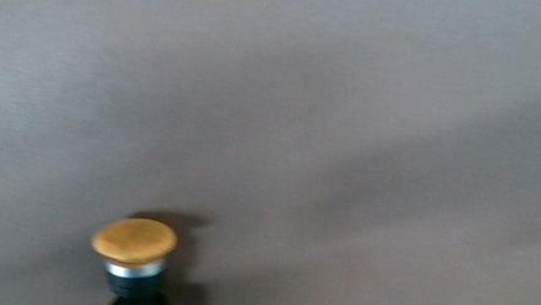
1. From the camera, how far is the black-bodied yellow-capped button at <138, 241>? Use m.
Close to 0.233 m.
